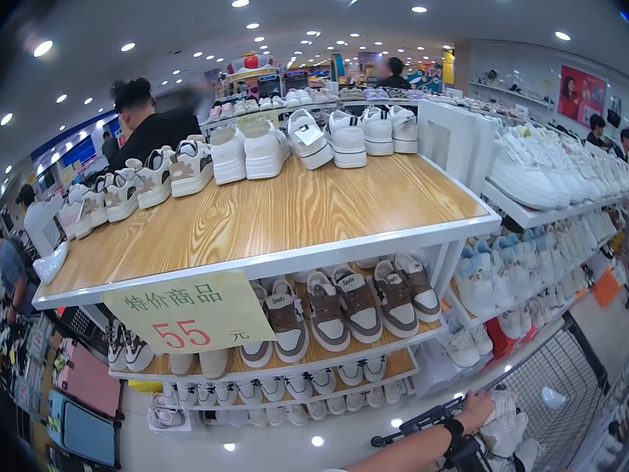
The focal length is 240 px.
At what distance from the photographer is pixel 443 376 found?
767 mm

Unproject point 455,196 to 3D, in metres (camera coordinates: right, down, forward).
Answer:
(0.266, -0.078, 0.401)

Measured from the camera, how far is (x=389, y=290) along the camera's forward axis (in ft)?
2.007

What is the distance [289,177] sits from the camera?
1.669 ft

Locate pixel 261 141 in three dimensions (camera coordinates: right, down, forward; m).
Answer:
(-0.112, -0.194, 0.463)

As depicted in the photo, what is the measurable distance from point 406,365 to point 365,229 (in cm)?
79.5

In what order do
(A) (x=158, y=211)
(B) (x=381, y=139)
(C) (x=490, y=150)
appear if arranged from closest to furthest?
(C) (x=490, y=150), (A) (x=158, y=211), (B) (x=381, y=139)

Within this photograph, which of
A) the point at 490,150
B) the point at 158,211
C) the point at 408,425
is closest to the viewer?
the point at 408,425

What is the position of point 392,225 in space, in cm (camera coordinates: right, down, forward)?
(11.6, -1.7, 34.8)

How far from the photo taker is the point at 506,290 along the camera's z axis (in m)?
0.565

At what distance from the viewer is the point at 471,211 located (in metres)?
0.359

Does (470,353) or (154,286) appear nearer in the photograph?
(154,286)

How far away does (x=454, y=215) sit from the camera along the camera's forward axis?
1.148 feet

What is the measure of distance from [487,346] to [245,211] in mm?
992

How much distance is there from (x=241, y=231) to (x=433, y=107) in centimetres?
50.1

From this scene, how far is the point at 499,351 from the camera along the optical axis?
2.655ft

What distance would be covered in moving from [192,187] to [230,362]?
1.519ft

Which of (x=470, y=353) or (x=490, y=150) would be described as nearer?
(x=490, y=150)

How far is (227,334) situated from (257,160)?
0.350m

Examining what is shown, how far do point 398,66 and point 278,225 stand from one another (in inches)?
98.29

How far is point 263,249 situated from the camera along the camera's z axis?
32.8cm

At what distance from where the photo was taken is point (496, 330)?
0.831 metres

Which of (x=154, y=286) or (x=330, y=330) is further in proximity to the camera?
(x=330, y=330)
